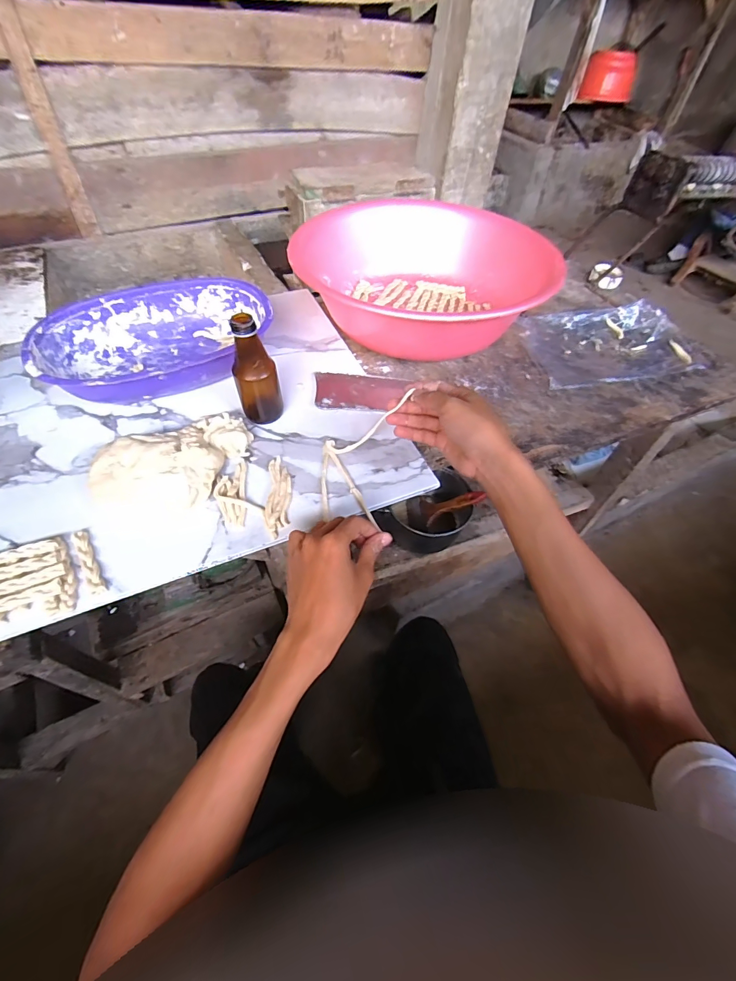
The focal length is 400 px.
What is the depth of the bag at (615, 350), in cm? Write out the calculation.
Endpoints: (519, 326), (710, 363)
Real span ~ 33.0 cm
Apparent span = sqrt((710 - 519)**2 + (363 - 326)**2) = 195 px
Distance = focal length * real span / apparent span = 400 * 33.0 / 195 = 67.7 cm
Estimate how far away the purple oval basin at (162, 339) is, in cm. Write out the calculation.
Endpoints: (25, 370), (272, 314)
Real span ~ 35.6 cm
Apparent span = sqrt((272 - 25)**2 + (370 - 314)**2) = 253 px
Distance = focal length * real span / apparent span = 400 * 35.6 / 253 = 56.3 cm
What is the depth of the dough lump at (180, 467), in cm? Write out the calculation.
Endpoints: (88, 487), (248, 450)
Real span ~ 18.5 cm
Apparent span = sqrt((248 - 88)**2 + (487 - 450)**2) = 164 px
Distance = focal length * real span / apparent span = 400 * 18.5 / 164 = 45.1 cm
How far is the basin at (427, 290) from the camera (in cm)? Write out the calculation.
Endpoints: (287, 253), (564, 284)
Real span ~ 48.4 cm
Apparent span = sqrt((564 - 287)**2 + (284 - 253)**2) = 279 px
Distance = focal length * real span / apparent span = 400 * 48.4 / 279 = 69.4 cm
